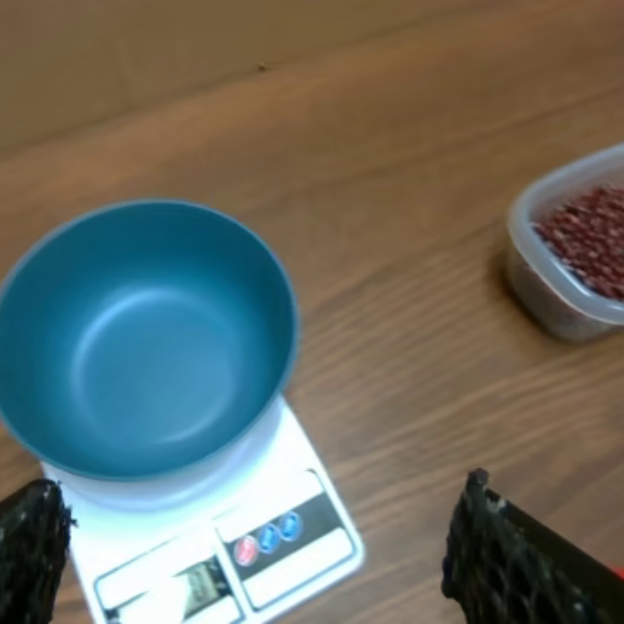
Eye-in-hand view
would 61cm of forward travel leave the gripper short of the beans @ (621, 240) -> No.
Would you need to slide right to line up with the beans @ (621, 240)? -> Yes.
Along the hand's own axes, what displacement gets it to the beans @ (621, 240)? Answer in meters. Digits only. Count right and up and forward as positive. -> [0.251, -0.056, 0.309]
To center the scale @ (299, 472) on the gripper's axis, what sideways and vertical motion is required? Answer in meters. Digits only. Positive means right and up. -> [0.020, -0.165]
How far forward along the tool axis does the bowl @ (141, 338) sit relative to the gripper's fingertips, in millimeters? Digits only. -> 253
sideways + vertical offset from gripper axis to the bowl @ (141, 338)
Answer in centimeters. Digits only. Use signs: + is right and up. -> [-8.2, -10.5]
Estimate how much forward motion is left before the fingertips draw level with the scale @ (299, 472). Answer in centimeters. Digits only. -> 19.4
